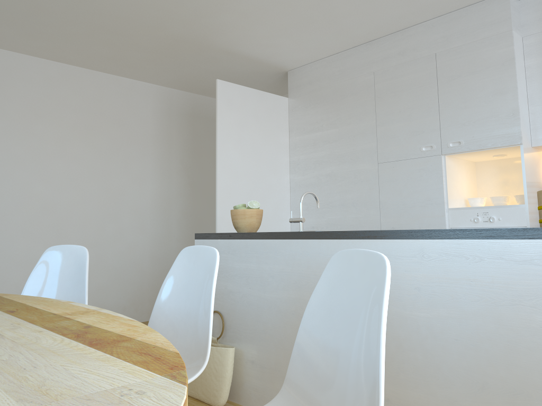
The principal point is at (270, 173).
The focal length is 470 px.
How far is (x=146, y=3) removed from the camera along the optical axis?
3584 millimetres

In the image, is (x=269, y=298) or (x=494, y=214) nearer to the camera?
(x=269, y=298)

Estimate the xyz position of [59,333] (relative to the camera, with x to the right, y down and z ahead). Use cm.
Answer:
(-47, 36, 105)

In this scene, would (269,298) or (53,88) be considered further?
(53,88)

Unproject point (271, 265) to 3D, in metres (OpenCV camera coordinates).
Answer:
(0.00, 0.49, 2.51)

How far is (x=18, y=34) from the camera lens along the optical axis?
13.5 feet

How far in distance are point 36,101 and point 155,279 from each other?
2.25 meters

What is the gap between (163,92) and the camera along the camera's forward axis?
5591 mm

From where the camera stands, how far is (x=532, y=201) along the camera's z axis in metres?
3.36

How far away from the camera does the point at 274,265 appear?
2487 mm

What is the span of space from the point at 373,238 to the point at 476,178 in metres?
2.48

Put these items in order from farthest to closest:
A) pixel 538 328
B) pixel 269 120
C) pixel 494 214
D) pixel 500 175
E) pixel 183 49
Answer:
pixel 269 120 > pixel 183 49 > pixel 500 175 > pixel 494 214 > pixel 538 328

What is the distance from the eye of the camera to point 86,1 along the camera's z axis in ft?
11.6

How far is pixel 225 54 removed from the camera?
15.2ft

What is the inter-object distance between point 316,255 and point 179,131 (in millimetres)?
3765

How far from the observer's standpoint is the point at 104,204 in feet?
16.2

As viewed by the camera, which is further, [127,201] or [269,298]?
[127,201]

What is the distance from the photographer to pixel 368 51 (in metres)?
4.36

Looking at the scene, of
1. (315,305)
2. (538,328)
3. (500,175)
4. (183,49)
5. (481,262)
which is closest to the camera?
(315,305)

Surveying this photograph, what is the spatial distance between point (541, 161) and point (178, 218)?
378cm

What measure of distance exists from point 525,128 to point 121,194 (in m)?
3.90

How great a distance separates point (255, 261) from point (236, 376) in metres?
0.66

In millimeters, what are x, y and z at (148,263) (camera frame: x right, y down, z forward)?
(-1364, 1002, 5237)
